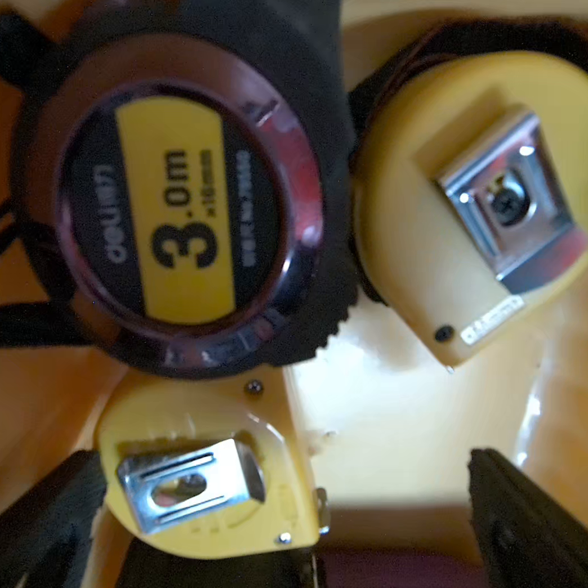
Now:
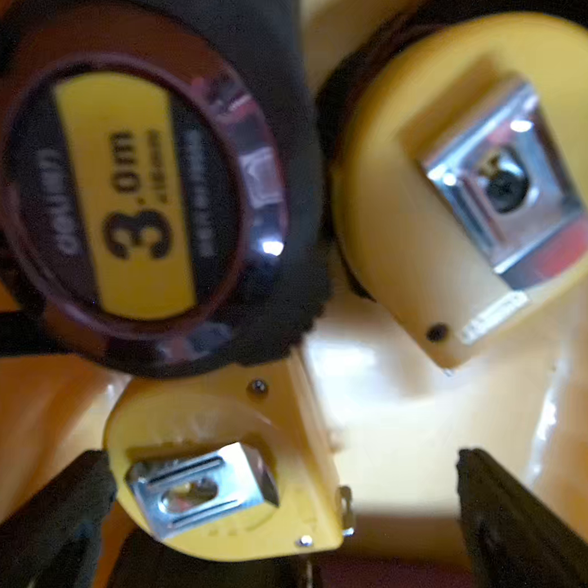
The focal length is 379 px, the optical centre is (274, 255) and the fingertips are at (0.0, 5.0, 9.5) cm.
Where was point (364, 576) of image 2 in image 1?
[361, 567]
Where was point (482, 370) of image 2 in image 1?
[476, 367]
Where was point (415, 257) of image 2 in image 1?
[427, 264]
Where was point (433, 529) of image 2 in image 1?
[423, 519]
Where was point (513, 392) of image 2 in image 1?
[501, 387]
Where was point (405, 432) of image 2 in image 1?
[398, 426]
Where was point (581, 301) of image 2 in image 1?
[566, 304]
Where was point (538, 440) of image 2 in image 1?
[523, 431]
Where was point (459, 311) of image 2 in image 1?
[464, 314]
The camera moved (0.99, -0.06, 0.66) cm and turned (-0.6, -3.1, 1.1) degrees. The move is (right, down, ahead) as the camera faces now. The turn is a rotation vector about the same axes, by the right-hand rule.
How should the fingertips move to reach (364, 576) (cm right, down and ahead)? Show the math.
In image 1: (361, 567)
Lens distortion: small
Corrected for the turn = (361, 567) rotated by (0.6, 3.1, -1.1) degrees = (388, 563)
Parallax in x = 388 - 364 = 24 px
Pixels from centre = 388 - 274 = 114 px
Depth = (focal length * move right - pixels from centre * move ahead) / parallax = (379 * 0.99 - 114 * 0.66) / 24 = (375.21 - 75.24) / 24 = 299.97 / 24 = 12.5 cm
Right of the camera ~ 3.0 cm
Down from the camera ~ 9.9 cm
From the fingertips = (right, down, depth) - fingertips = (3.0, 9.9, 12.5) - (0.0, 5.0, 9.5) = (3.0, 4.9, 3.0) cm
Between the fingers? no
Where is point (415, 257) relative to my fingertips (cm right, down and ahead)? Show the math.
In image 1: (427, 264)
Lens distortion: small
Corrected for the turn = (427, 264) rotated by (0.6, 3.1, -1.1) degrees = (451, 257)
Parallax in x = 451 - 415 = 36 px
Pixels from centre = 451 - 274 = 177 px
Depth = (focal length * move right - pixels from centre * move ahead) / parallax = (379 * 0.99 - 177 * 0.66) / 36 = (375.21 - 116.82) / 36 = 258.39 / 36 = 7.2 cm
Right of the camera = (x - centre x) * depth / focal length = (415 - 274) * 7.2 / 379 = 2.7 cm
Down from the camera = (y - centre y) * depth / focal length = (257 - 255) * 7.2 / 379 = 0.0 cm
From the fingertips = (right, down, depth) - fingertips = (2.7, 0.0, 7.2) - (0.0, 5.0, 9.5) = (2.7, -5.0, -2.3) cm
Between the fingers? no
